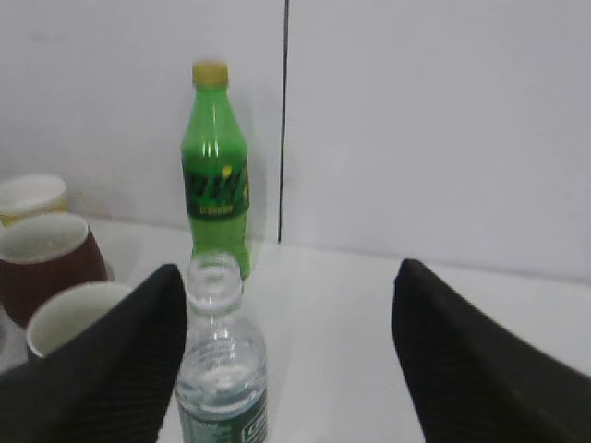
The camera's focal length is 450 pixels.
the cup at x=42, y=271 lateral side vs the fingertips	left
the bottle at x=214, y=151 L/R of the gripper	left
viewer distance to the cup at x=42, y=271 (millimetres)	367
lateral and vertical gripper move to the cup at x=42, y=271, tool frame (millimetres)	left by 198, down by 128
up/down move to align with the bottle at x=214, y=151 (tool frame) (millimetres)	down by 40
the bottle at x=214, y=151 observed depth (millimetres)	370
